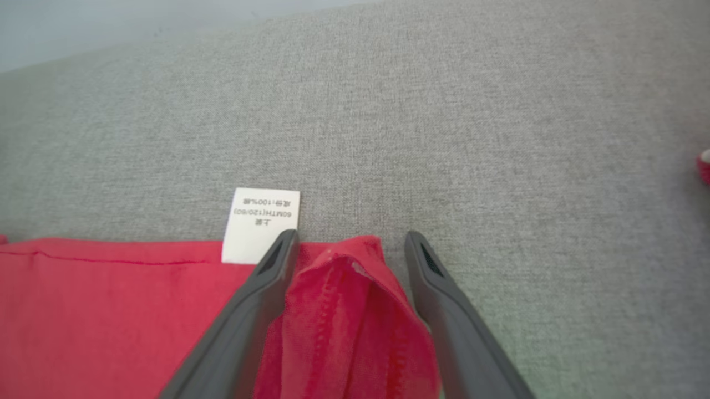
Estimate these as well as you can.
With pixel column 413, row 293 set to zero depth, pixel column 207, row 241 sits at 23 mm.
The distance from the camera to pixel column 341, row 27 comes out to 166 mm.
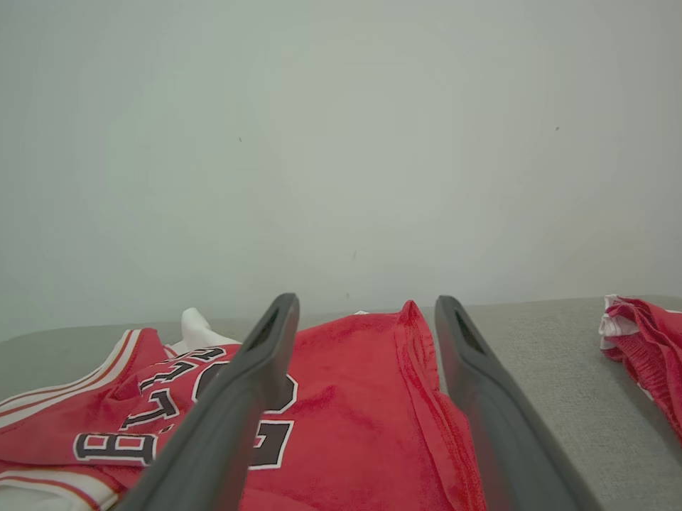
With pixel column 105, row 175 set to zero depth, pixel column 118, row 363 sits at -421 mm.
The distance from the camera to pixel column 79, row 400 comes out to 308 mm.
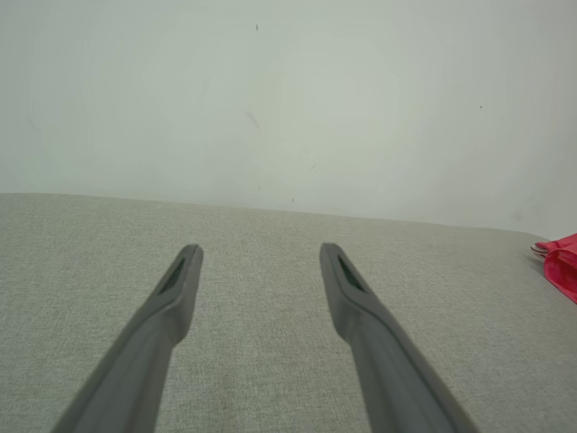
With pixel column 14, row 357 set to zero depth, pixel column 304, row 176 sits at 556 mm.
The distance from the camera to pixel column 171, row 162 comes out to 613 mm.
